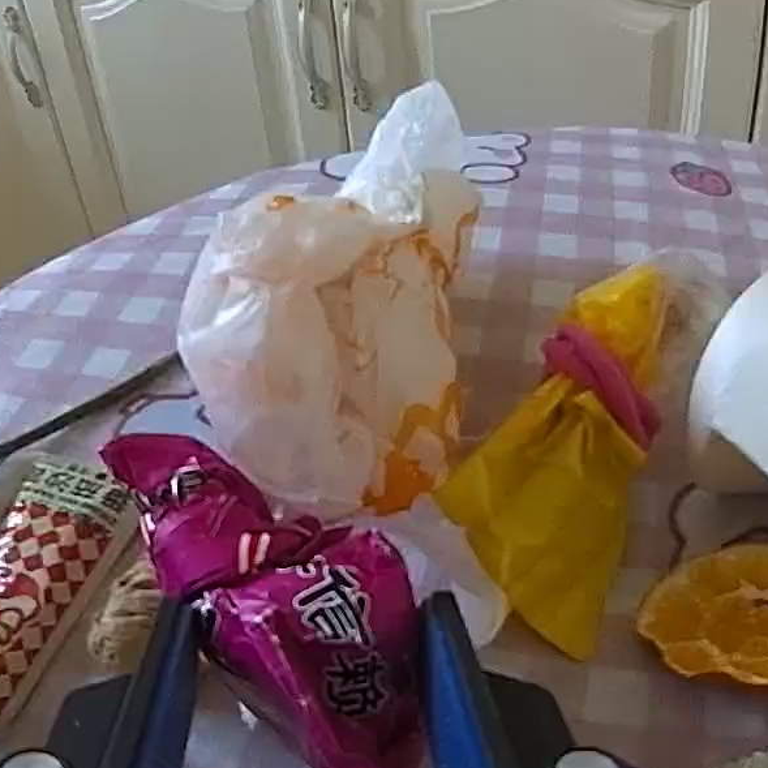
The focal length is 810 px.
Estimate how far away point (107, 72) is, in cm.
87.6
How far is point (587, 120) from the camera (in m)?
0.683
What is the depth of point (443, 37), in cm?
68.6
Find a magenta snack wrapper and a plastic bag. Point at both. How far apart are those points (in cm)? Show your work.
Magenta snack wrapper: at (310, 608), depth ≈ 11.2 cm
Plastic bag: at (318, 314), depth ≈ 12.7 cm
Difference in the image plane ≈ 4.3 cm
Depth difference = 12.7 - 11.2 = 1.5 cm
Total distance = √(difference in the image plane² + depth difference²) = √(4.3² + 1.5²) = 4.6 cm
